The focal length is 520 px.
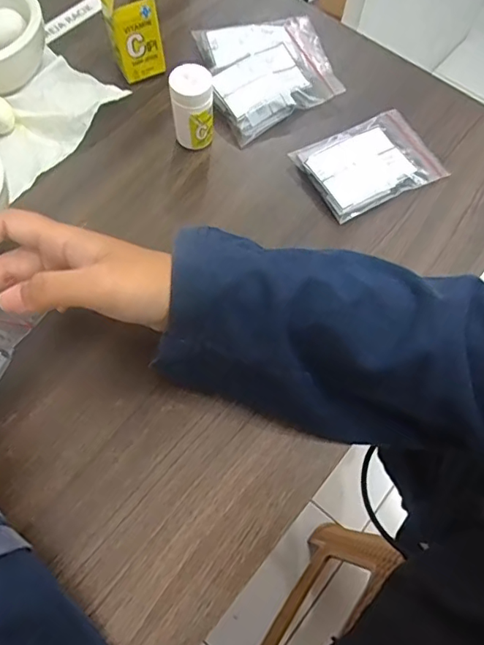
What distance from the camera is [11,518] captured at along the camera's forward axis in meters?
0.280

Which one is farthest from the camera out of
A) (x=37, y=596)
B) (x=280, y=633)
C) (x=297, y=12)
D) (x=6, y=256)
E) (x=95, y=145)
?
(x=280, y=633)

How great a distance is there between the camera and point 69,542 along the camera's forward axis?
0.904ft

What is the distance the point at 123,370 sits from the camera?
31.3 cm

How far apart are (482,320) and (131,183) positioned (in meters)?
0.257

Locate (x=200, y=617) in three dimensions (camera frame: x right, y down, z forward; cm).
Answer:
(-2.1, 15.2, 26.5)

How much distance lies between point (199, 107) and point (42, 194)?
0.129 meters

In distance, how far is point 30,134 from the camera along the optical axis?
39.0 centimetres

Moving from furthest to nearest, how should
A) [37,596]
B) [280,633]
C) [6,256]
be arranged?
[280,633] → [6,256] → [37,596]

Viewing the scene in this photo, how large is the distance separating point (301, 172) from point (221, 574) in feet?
0.883

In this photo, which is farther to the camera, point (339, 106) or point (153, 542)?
point (339, 106)

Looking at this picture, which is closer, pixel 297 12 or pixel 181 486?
pixel 181 486

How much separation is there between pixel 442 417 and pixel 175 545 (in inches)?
6.34

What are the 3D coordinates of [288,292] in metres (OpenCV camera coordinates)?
(0.024, -0.016, 0.266)

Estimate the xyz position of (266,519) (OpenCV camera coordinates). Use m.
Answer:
(0.014, 0.109, 0.286)

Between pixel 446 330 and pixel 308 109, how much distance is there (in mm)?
227

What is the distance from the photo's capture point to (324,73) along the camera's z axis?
410mm

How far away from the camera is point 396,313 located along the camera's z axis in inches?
10.66

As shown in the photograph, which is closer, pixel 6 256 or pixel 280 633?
pixel 6 256

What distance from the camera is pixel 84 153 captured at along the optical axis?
38.9 centimetres

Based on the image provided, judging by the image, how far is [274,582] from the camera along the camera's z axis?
3.046 ft

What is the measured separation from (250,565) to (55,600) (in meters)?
0.099

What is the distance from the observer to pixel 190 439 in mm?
301
